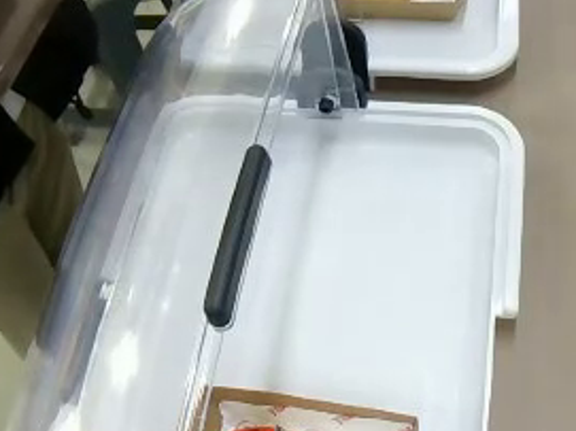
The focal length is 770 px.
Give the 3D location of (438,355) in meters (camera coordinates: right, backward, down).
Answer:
(0.100, -0.509, 0.095)

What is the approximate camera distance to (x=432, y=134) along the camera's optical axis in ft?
1.959

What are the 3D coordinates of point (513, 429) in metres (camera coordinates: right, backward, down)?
(0.144, -0.475, 0.142)

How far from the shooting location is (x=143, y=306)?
398mm

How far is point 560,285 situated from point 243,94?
26.1cm

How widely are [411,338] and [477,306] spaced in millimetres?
52

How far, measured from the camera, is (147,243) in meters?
0.416

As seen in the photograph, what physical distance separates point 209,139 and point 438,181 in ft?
0.700

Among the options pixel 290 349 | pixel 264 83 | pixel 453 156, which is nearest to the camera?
pixel 264 83

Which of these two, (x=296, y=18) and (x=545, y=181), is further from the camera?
(x=545, y=181)

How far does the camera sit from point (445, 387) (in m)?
0.496

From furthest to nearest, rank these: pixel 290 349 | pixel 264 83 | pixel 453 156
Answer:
pixel 453 156
pixel 290 349
pixel 264 83

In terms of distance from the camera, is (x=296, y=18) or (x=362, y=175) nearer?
(x=296, y=18)

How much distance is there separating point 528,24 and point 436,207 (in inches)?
8.75

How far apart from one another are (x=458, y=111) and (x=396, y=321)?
17.9cm

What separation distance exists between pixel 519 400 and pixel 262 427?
0.170 meters

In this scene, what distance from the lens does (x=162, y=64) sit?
507 millimetres

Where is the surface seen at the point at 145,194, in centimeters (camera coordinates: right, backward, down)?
(-8.2, -43.9, -1.2)

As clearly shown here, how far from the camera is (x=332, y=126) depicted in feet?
2.038

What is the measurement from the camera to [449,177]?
0.584 meters

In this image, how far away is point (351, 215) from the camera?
581 millimetres

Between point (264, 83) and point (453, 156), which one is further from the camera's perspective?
point (453, 156)

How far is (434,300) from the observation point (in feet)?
1.742
